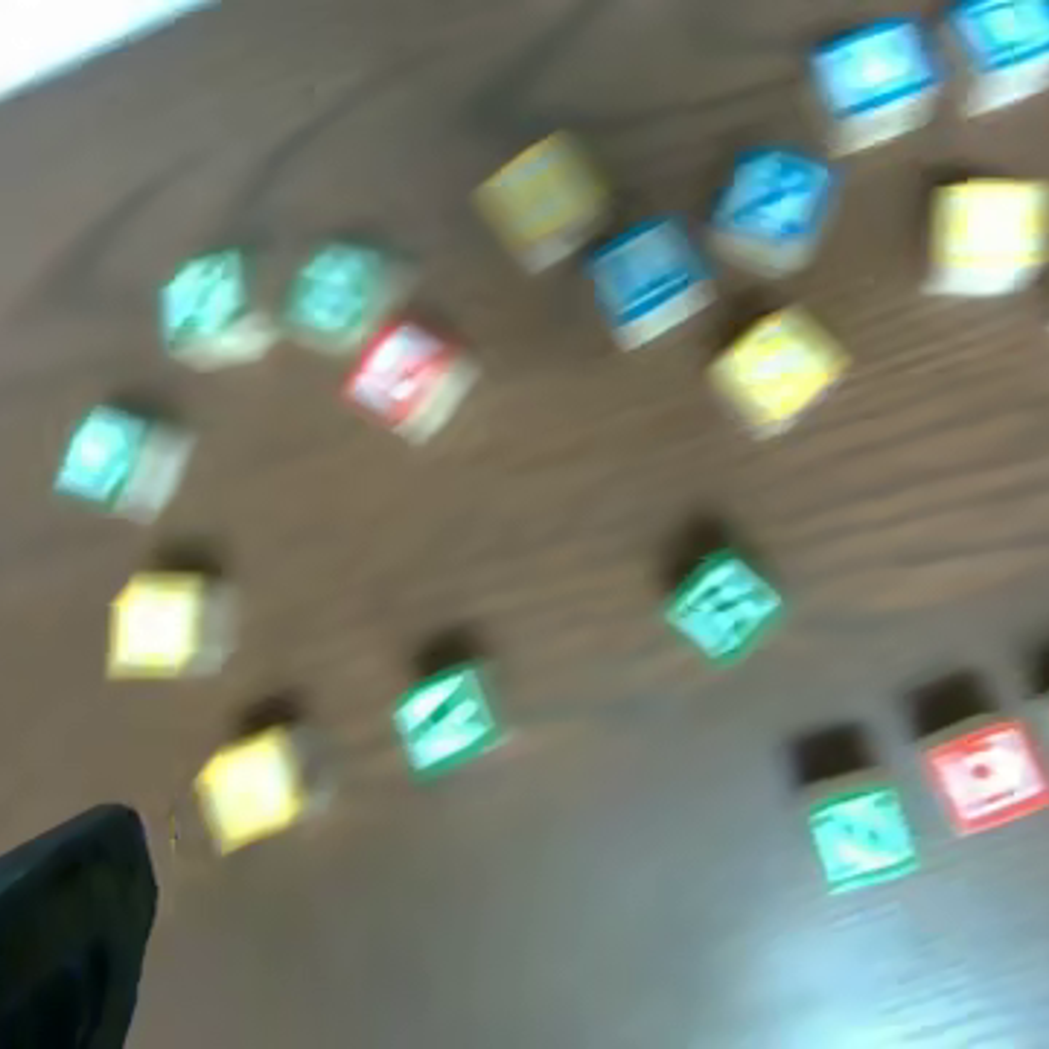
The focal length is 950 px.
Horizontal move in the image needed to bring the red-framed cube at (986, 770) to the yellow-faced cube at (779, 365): left.
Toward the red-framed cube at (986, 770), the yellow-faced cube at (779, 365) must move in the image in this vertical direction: down.
